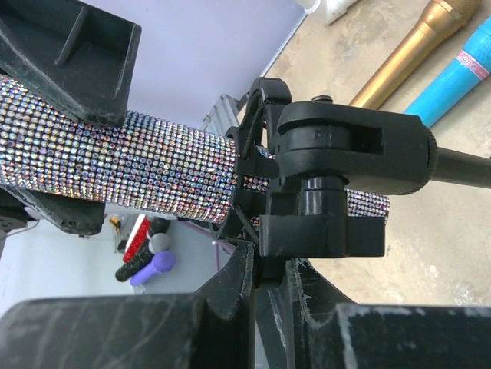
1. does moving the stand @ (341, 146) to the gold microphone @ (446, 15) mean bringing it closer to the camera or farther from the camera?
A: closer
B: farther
B
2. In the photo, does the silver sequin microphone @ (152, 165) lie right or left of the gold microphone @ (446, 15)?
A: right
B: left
B
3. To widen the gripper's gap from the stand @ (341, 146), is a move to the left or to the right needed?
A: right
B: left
B
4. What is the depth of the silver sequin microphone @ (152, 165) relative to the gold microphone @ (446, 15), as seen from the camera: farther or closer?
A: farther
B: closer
B
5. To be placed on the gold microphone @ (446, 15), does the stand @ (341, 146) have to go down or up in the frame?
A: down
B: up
B
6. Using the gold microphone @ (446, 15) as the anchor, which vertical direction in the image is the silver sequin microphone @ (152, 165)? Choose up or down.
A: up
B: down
B
